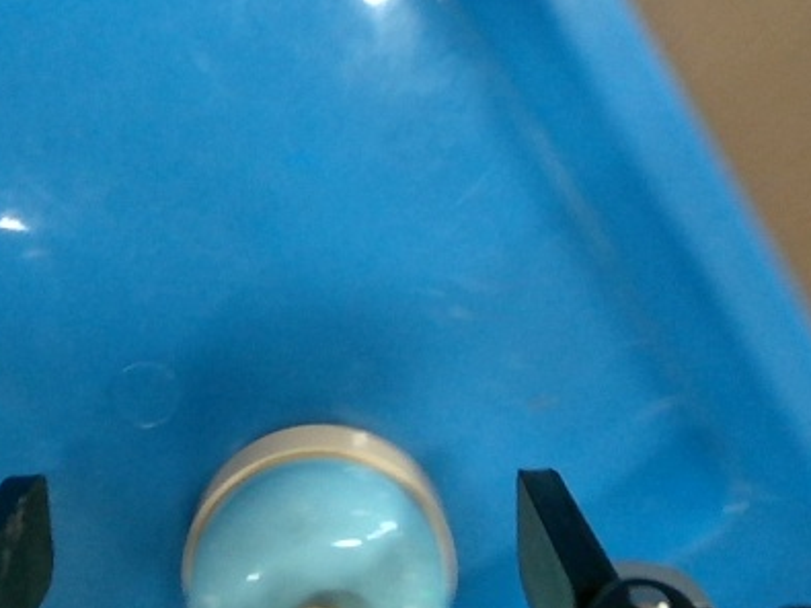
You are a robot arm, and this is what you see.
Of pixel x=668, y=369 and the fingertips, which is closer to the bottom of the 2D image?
the fingertips
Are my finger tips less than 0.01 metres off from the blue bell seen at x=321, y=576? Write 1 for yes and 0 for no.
0
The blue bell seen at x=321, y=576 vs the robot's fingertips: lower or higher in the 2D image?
lower
